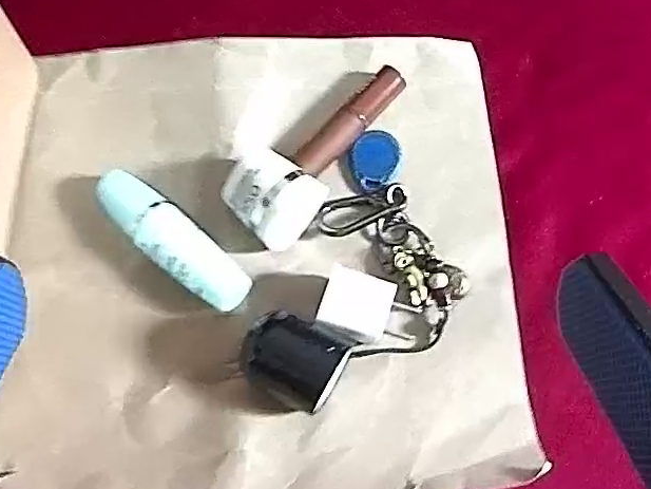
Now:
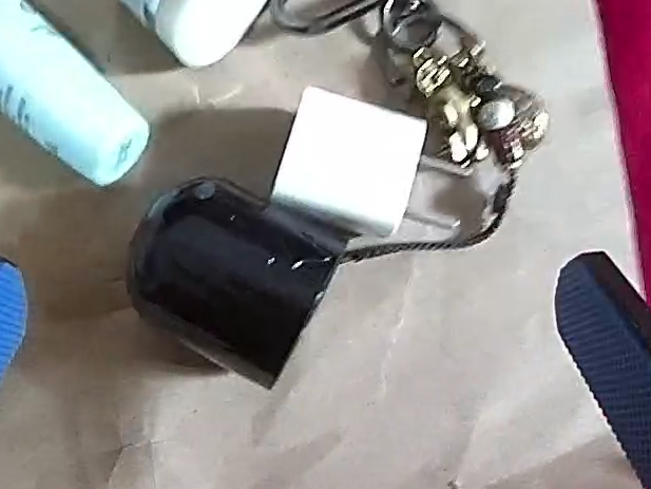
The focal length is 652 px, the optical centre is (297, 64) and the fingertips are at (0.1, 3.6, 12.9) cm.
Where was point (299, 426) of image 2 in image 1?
[326, 442]
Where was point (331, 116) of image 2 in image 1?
[347, 280]
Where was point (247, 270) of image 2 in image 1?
[305, 354]
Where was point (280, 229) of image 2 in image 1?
[321, 334]
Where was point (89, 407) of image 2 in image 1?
[208, 430]
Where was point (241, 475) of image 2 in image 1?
[292, 467]
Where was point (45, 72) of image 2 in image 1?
[194, 251]
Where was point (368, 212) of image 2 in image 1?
[365, 331]
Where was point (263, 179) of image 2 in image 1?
[311, 310]
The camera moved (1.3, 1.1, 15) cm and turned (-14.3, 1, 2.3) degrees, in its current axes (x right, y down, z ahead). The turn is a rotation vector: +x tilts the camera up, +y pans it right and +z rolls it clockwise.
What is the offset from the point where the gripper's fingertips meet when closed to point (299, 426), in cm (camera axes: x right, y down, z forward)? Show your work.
Match in image 1: (326, 442)
Lens distortion: too large to triangulate
Depth by eye ≈ 14.5 cm
Right of the camera ≈ 0.0 cm
Down from the camera ≈ 9.0 cm
Offset = (right, down, depth) − fingertips = (0.0, 9.0, 14.5) − (0.1, 3.6, 12.9) = (-0.1, 5.4, 1.6) cm
Is that point where the fingertips would close? no
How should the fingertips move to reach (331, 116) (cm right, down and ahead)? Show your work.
Match in image 1: (347, 280)
Lens distortion: small
Without the rotation = (347, 280) rotated by (14.3, -1, -2.3) degrees = (338, 108)
Parallax in y = 108 − 116 = -8 px, too small to triangulate
Depth by eye ≈ 15.4 cm
Right of the camera = (x − centre x) × depth ÷ focal length = (331 − 297) × 15.4 ÷ 652 = 0.8 cm
Down from the camera = (y − centre y) × depth ÷ focal length = (116 − 64) × 15.4 ÷ 652 = 1.2 cm
Offset = (right, down, depth) − fingertips = (0.8, 1.2, 15.4) − (0.1, 3.6, 12.9) = (0.7, -2.4, 2.5) cm
Is that point where the fingertips would close? no
